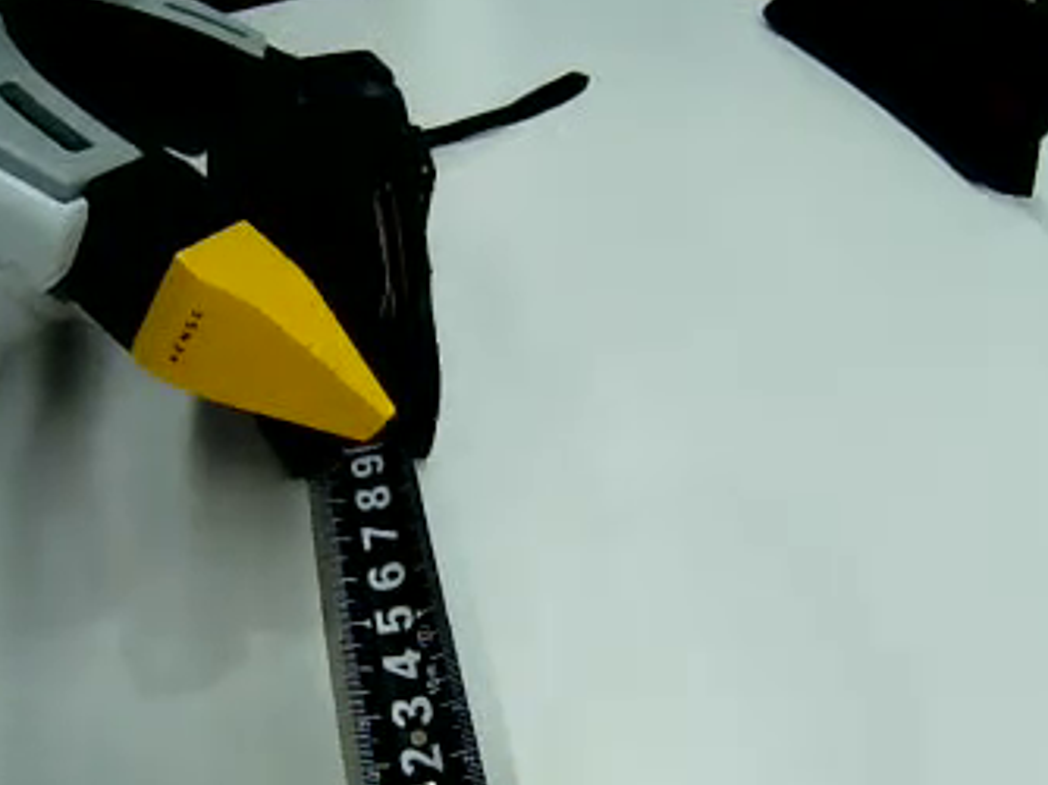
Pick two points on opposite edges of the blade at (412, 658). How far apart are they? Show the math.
Real span ≈ 2.0 cm
Edges: (347, 670), (452, 651)
Span in the image = sqrt((452 - 347)^2 + (670 - 651)^2) = 107 px
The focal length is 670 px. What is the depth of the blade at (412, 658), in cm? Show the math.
Depth = focal length * real span / span in the image = 670 * 2.0 / 107 = 12.5 cm
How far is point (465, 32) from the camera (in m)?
0.32
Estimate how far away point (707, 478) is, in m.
0.17
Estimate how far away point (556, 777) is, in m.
0.13
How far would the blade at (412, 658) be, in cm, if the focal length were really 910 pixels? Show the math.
Depth = focal length * real span / span in the image = 910 * 2.0 / 107 = 17.0 cm
